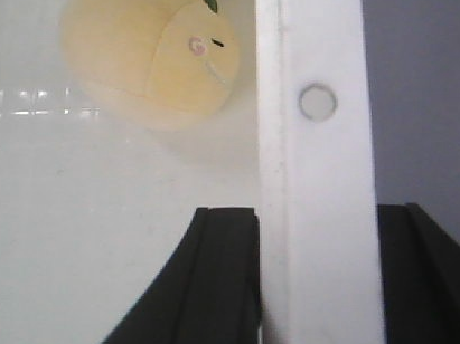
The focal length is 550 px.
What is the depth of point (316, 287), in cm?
8.6
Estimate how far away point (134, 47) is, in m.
0.267
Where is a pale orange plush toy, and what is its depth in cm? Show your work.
Pixel: (150, 50)
Opposite edges: (69, 66), (236, 40)
Apparent size = √((236 − 69)² + (66 − 40)²) = 169 px
Physical size ≈ 8.4 cm
Distance from the camera = focal length × physical size / apparent size = 550 × 8.4 / 169 = 27.3 cm
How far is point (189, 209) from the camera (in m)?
0.300
